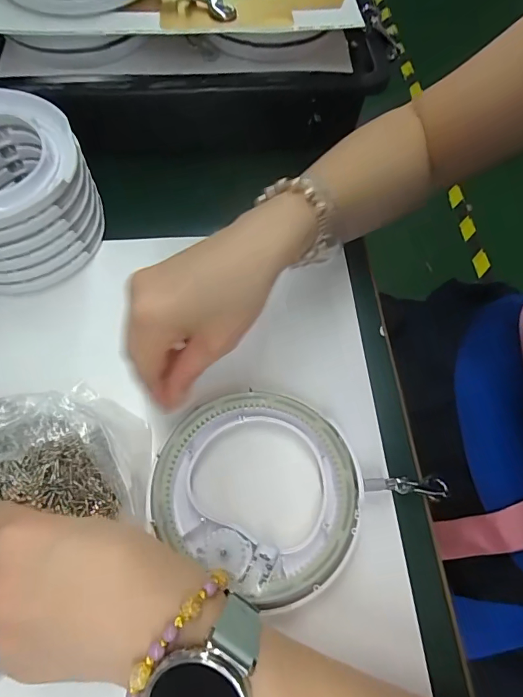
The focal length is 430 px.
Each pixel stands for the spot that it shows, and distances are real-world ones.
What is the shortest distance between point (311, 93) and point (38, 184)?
9.31 inches

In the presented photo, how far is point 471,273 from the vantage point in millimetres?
1318

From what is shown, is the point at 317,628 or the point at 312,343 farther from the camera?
the point at 312,343

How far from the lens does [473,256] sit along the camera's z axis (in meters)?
1.304

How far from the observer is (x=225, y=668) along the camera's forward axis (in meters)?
0.160

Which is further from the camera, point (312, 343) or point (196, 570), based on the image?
point (312, 343)

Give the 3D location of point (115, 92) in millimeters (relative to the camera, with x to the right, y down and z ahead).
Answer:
(-121, -213, 352)

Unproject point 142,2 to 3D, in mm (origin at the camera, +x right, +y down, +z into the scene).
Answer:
(-95, -276, 338)

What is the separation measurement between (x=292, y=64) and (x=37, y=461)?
37.7cm

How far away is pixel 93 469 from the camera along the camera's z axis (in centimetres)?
27.7

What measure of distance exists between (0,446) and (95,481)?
0.067 metres

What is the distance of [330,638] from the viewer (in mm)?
244

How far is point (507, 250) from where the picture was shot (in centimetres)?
130.2

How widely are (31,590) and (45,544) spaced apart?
1.7 centimetres

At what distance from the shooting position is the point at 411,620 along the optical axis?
0.247 m

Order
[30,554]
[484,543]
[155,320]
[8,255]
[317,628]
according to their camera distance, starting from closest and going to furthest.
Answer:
1. [30,554]
2. [155,320]
3. [317,628]
4. [8,255]
5. [484,543]

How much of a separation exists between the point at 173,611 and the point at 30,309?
0.992 ft

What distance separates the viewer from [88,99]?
34.4cm

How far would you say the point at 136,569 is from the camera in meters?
0.185

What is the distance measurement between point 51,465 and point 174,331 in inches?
5.47

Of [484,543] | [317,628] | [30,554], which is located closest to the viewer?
[30,554]

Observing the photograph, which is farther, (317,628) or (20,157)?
(20,157)

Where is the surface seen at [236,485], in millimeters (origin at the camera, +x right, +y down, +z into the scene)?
(-17, 92, 285)
